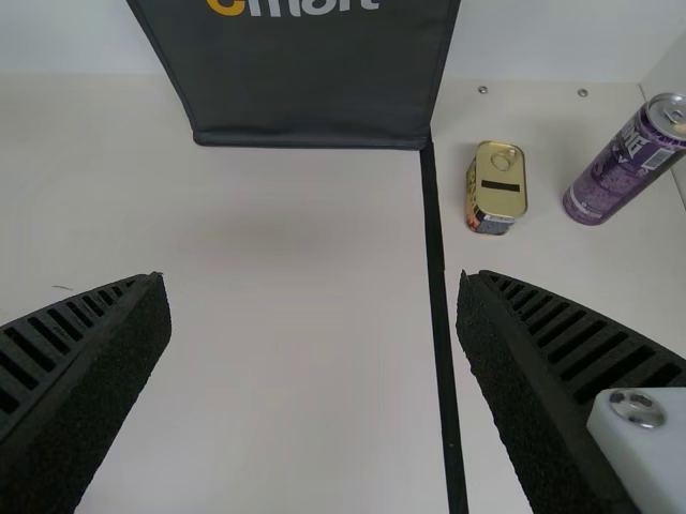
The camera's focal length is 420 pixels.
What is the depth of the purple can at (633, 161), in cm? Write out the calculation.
Physical span ~ 5.6 cm
Edge pixels: (611, 139), (653, 181)
Span in the image = sqrt((653 - 611)**2 + (181 - 139)**2) = 59 px
Depth = focal length * physical span / span in the image = 420 * 5.6 / 59 = 39.9 cm
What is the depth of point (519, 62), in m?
0.57
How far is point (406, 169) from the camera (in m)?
0.53
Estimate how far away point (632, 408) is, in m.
0.06
